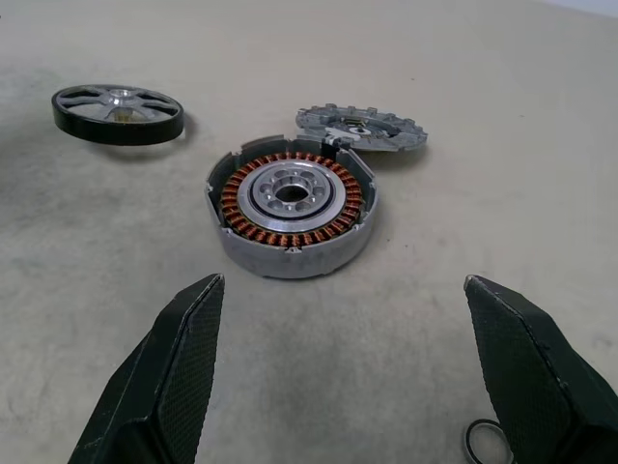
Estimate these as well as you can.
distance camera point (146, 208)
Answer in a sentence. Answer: The camera is separated from point (146, 208) by 21.5 cm.
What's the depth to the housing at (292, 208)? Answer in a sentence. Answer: Looking through the camera, the housing at (292, 208) is about 18.6 cm away.
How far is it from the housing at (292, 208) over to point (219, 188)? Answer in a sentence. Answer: The distance from the housing at (292, 208) to point (219, 188) is 4.4 cm.
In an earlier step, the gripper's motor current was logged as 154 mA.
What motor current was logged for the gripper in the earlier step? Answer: 154 mA
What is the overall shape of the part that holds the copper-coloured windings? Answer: Round, like a ring
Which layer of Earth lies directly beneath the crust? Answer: The mantle
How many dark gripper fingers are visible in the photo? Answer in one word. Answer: Two
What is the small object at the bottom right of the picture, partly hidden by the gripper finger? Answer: It is a thin black ring that looks like an O-ring.
